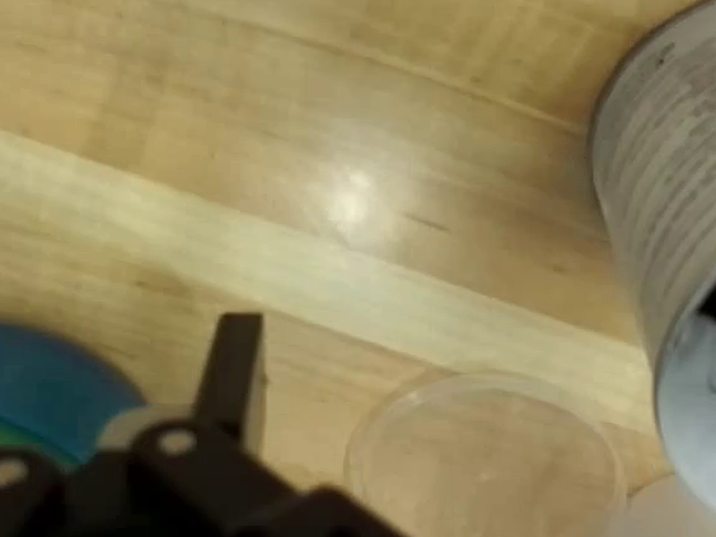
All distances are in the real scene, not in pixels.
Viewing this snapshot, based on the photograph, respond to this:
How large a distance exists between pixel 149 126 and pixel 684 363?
5.55 inches

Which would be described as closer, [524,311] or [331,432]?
[524,311]

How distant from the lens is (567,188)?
0.23m

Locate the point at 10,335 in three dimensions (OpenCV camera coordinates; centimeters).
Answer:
(-9.7, 1.9, 26.0)

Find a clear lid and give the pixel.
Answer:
(490, 456)

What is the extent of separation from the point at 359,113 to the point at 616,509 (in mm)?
149

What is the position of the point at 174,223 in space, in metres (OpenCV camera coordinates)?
(-0.049, -0.012, 0.247)

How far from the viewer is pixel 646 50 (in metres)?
0.20

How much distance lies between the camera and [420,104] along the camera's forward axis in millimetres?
222

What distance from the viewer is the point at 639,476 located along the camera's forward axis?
0.920 ft

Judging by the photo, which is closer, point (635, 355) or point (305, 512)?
point (305, 512)

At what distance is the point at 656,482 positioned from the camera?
0.28 metres

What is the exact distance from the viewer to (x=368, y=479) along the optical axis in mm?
291

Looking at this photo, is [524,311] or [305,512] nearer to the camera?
[305,512]

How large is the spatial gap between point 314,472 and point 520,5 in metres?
0.16

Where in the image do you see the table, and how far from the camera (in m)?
[172, 174], 0.239 m

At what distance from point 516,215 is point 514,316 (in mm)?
31

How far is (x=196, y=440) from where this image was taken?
0.11 m

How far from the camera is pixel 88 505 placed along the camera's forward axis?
4.29 inches
